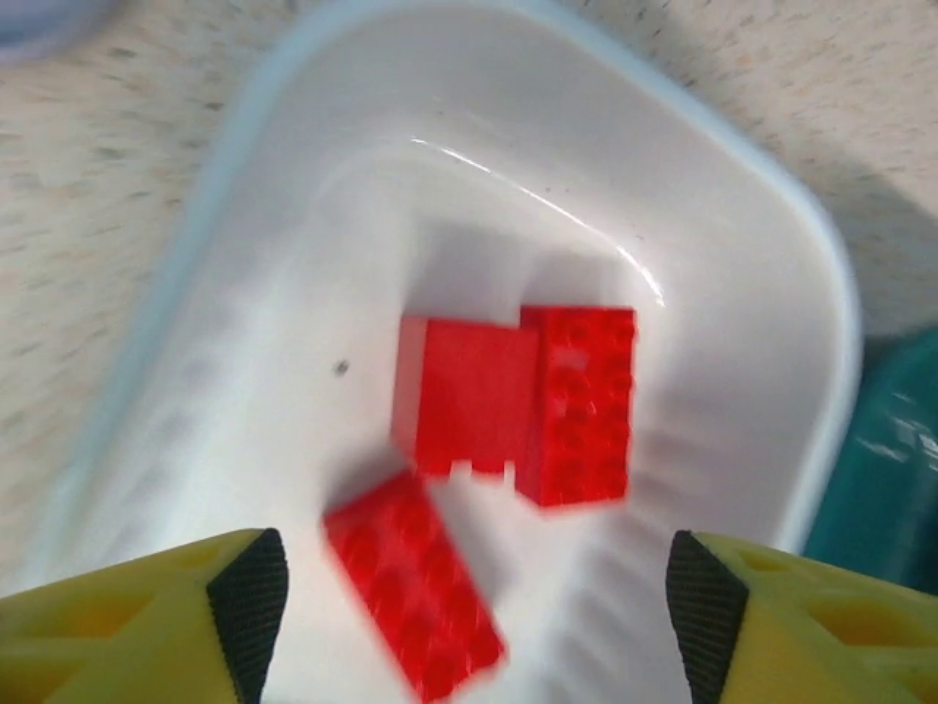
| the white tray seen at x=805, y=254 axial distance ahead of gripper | 8.0 cm. |
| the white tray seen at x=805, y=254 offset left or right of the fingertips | 8.7 cm right. |
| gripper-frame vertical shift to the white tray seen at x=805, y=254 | 2.7 cm up. |
